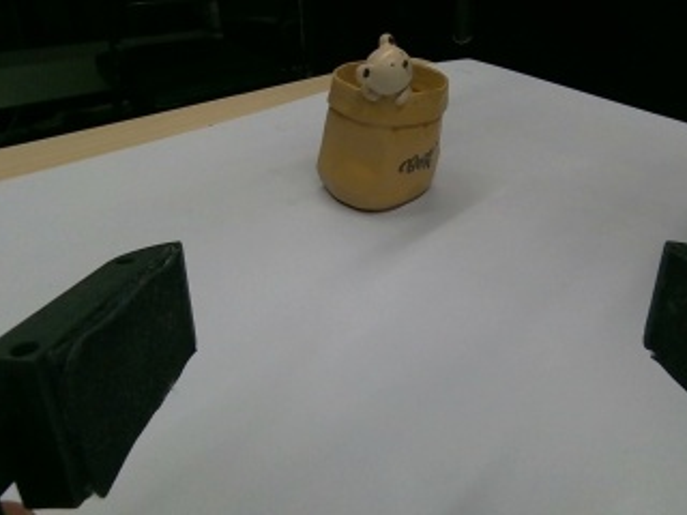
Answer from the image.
**Question:** Which one is deeper in the image, point (535, 342) or point (39, 134)?
**Answer:** point (39, 134)

**Question:** Of the two, point (280, 91) and the small cream figurine at (383, 71), which one is farther back?
**Answer:** point (280, 91)

**Question:** Let me know the depth of point (634, 451). Answer in cm.
**Answer:** approximately 17.3 cm

**Question:** Which is more close to camera, the cup at (381, 146) or point (228, 84)?
**Answer:** the cup at (381, 146)

**Question:** Tell me the distance between the camera and point (269, 365). Answer in cm.
**Answer:** approximately 20.4 cm

**Question:** distance the small cream figurine at (383, 71) and the cup at (381, 146)
Answer in cm.
**Answer:** approximately 4.6 cm

**Question:** Give me the direct distance from point (228, 260) to point (634, 451). Answer in cm.
**Answer:** approximately 21.1 cm

